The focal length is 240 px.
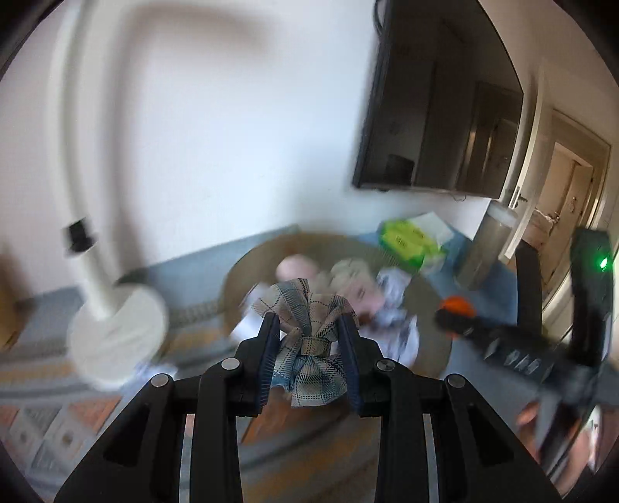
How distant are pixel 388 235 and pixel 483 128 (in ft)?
1.31

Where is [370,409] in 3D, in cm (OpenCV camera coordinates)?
(2.0, 4.8, 6.3)

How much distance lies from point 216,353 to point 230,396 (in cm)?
21.0

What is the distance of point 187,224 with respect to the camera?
1.025 feet

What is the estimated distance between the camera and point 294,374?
112mm

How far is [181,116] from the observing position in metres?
0.22

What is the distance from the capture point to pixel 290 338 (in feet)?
0.41

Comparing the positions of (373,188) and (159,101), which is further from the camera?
(373,188)

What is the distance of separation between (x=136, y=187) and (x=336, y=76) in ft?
1.08

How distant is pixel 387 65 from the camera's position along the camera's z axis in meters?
0.22

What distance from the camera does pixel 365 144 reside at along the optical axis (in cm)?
28.6

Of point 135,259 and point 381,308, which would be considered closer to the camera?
point 381,308

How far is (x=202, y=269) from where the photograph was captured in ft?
1.11

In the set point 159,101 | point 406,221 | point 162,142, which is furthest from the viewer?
point 406,221

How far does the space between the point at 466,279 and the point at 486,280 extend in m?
0.06

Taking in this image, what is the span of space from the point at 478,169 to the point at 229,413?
72.8cm

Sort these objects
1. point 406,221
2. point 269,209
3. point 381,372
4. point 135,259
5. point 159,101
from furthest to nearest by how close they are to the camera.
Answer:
point 406,221
point 269,209
point 135,259
point 159,101
point 381,372

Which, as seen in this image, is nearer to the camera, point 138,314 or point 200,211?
point 138,314

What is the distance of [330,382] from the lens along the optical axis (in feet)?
0.36

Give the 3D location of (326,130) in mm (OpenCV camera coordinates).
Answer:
(31, -205, 342)

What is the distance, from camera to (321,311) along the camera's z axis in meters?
0.14

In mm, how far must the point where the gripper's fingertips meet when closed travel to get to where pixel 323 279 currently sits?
152

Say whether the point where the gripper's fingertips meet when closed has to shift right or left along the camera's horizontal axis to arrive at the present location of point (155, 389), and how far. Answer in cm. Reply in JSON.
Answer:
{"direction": "left", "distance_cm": 5.0}

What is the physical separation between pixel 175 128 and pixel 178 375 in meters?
0.29

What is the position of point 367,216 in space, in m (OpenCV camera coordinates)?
(0.135, -0.095, 0.517)

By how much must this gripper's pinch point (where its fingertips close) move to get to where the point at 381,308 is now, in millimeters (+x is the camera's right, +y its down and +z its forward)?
(86, 23, 128)

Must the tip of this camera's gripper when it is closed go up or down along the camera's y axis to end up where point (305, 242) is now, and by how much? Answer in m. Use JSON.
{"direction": "up", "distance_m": 0.058}
